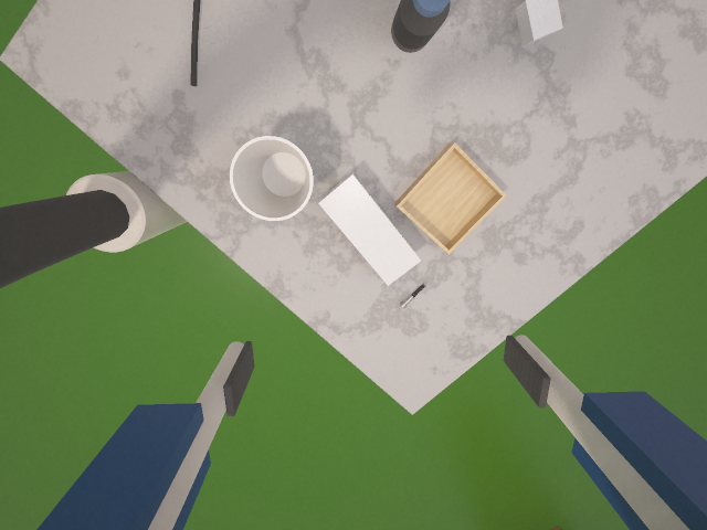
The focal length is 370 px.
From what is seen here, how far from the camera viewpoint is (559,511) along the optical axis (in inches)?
68.05

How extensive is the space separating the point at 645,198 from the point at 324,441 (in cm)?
147.7

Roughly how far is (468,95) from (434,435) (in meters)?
1.504

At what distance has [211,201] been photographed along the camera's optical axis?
1.426 feet

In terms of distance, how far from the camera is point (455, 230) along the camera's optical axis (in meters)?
0.451

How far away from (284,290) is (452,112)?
0.964ft

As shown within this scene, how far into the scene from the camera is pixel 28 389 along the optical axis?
4.747 feet

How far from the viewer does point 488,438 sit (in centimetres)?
158.7

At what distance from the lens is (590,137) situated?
16.75 inches

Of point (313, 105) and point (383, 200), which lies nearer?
point (313, 105)

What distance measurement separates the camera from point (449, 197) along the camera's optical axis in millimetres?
438

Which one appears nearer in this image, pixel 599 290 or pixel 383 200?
pixel 383 200

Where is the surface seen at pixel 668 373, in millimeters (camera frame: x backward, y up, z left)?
(-1514, -451, -1308)

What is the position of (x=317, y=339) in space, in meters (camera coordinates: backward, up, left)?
(-1.419, -0.290, 0.140)

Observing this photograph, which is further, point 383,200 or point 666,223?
point 666,223

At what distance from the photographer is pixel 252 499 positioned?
1.651 metres

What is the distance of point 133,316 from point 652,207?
1528mm

